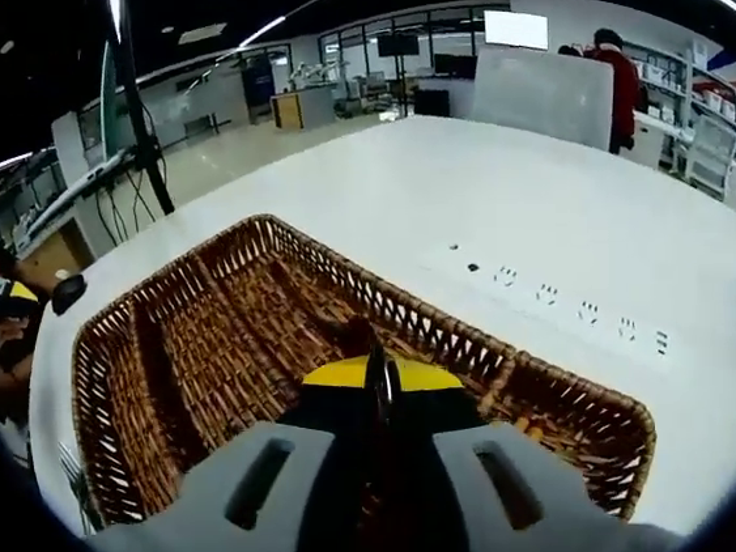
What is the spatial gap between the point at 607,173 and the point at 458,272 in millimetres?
470

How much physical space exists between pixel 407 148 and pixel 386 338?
458 mm

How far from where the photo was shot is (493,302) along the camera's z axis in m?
0.218

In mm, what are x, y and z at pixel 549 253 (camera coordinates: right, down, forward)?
(196, -19, 252)

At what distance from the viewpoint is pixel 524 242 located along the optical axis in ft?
0.889

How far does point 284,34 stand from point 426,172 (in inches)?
254.69

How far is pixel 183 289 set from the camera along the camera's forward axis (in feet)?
0.742

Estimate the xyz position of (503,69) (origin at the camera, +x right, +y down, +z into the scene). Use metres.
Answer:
(0.421, -0.620, 0.596)

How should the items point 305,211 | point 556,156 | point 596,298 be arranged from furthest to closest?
point 556,156 → point 305,211 → point 596,298

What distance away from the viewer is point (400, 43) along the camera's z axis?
256.2 cm

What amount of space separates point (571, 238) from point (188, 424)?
41.3 centimetres

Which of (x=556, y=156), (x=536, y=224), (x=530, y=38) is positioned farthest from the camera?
(x=530, y=38)

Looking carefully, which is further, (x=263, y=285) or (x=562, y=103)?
(x=562, y=103)

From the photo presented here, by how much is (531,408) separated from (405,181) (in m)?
0.363

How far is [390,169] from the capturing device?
1.460 feet

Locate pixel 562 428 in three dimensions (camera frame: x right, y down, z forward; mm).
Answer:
(109, 92, 111)

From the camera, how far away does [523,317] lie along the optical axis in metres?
0.200

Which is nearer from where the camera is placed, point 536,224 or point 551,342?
point 551,342

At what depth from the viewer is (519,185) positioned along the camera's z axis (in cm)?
36.8

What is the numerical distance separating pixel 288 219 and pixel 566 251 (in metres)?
0.350

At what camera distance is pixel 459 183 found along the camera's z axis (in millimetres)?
385

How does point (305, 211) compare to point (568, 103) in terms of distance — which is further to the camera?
point (568, 103)

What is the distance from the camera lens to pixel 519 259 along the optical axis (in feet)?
0.830
